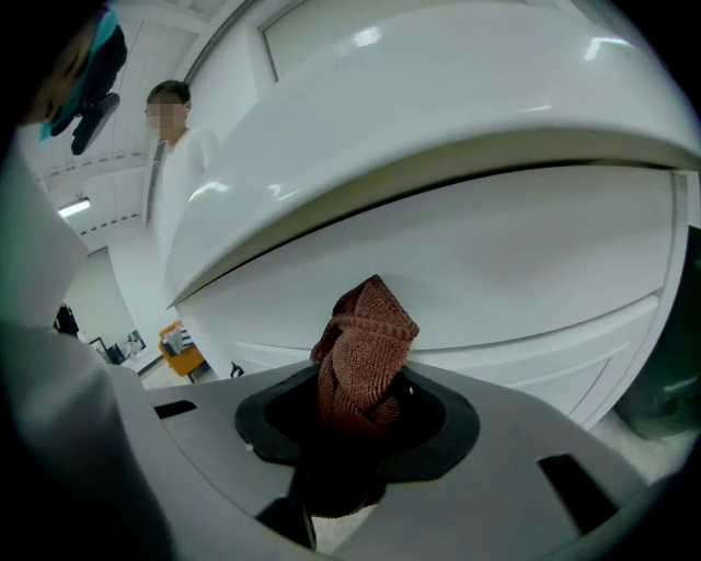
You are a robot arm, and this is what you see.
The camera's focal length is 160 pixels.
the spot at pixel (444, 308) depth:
8.2 centimeters
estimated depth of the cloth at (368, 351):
7.6 centimeters
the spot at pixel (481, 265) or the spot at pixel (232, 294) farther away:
the spot at pixel (232, 294)
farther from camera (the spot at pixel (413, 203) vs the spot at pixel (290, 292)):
the spot at pixel (290, 292)
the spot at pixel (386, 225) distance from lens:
7.5 centimeters
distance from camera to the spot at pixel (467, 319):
7.9 centimeters
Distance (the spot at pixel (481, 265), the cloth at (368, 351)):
6.7 centimeters
